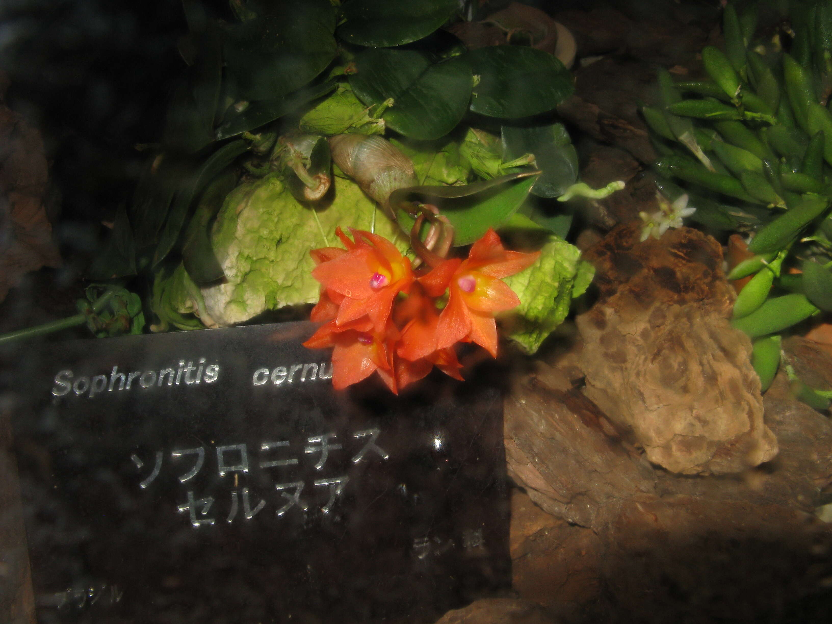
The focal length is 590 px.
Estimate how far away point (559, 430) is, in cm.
17.4
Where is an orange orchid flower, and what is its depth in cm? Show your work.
Location: (477, 292)
Edge pixels: (447, 347), (502, 244)
Apparent size = √((502 - 447)² + (347 - 244)²) = 117 px
Physical size ≈ 2.4 cm
Depth = focal length · physical size / apparent size = 590 · 2.4 / 117 = 12.1 cm
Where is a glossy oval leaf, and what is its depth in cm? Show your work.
Location: (468, 203)
Edge pixels: (395, 211), (527, 196)
Apparent size = √((527 - 395)² + (211 - 196)²) = 133 px
Physical size ≈ 3.1 cm
Depth = focal length · physical size / apparent size = 590 · 3.1 / 133 = 13.8 cm
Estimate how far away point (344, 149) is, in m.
0.149
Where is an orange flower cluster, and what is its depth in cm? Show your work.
Location: (407, 308)
Edge pixels: (312, 320), (536, 258)
Apparent size = √((536 - 312)² + (320 - 258)²) = 232 px
Physical size ≈ 4.8 cm
Depth = focal length · physical size / apparent size = 590 · 4.8 / 232 = 12.2 cm
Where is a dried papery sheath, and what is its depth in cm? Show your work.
Location: (373, 165)
Edge pixels: (329, 137), (413, 185)
Apparent size = √((413 - 329)² + (185 - 137)²) = 97 px
Physical size ≈ 2.4 cm
Depth = focal length · physical size / apparent size = 590 · 2.4 / 97 = 14.6 cm
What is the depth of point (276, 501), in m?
0.153
